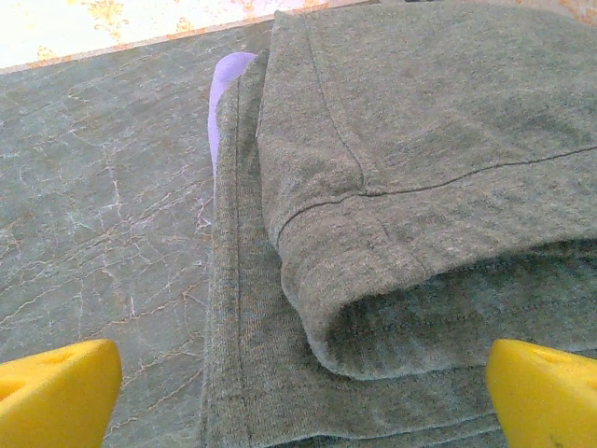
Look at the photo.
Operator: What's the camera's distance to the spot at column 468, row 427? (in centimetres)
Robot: It's roughly 12.7 centimetres from the lens.
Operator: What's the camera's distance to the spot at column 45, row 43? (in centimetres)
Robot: It's roughly 35.9 centimetres from the lens.
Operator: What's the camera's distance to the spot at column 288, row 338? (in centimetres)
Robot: It's roughly 12.6 centimetres from the lens.
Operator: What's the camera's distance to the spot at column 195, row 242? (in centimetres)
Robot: It's roughly 19.9 centimetres from the lens.
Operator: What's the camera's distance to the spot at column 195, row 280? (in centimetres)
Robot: It's roughly 18.5 centimetres from the lens.
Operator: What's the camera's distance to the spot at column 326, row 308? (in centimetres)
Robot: It's roughly 10.3 centimetres from the lens.
